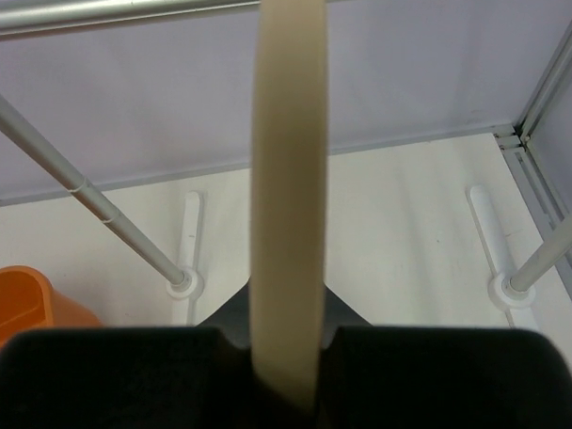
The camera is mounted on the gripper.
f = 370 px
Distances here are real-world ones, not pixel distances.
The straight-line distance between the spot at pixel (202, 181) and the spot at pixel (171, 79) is 22 cm.
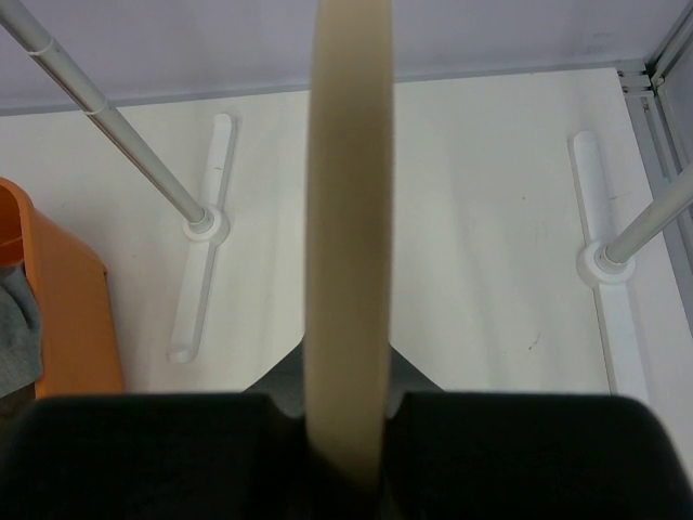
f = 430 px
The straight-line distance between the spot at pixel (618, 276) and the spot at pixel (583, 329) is 7 cm.
